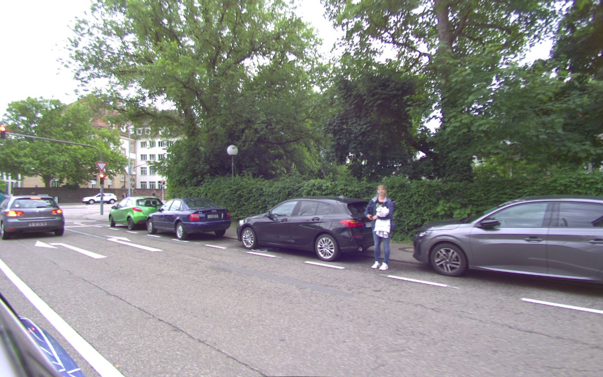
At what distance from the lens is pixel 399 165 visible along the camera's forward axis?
10941mm

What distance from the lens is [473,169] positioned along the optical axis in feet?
34.0

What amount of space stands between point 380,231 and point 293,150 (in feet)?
44.4

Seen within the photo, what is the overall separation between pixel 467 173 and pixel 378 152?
3760 mm

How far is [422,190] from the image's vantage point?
9103 millimetres

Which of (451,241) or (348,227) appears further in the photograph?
(348,227)

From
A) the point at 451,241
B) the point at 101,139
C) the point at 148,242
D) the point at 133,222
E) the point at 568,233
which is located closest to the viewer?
the point at 568,233

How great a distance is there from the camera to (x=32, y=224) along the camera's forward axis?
10734 mm

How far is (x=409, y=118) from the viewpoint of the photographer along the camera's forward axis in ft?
36.3

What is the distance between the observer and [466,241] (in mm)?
5601

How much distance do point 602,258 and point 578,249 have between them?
28 cm

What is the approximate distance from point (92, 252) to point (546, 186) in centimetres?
1122

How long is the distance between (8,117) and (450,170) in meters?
60.3

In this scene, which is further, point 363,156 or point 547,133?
point 363,156

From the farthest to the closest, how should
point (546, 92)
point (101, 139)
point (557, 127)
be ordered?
point (101, 139) > point (557, 127) > point (546, 92)

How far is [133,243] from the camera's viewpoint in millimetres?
9960

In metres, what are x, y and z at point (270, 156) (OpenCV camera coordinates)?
(-1.49, -1.69, 17.72)

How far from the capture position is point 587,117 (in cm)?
951

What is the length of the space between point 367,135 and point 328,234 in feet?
14.0

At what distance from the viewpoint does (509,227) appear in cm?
518

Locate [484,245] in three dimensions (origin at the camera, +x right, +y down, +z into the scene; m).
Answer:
(3.21, 0.96, 5.38)

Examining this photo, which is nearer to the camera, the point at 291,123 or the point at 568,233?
the point at 568,233

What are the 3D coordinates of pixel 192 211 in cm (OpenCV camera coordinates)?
(-343, 79, 1031)
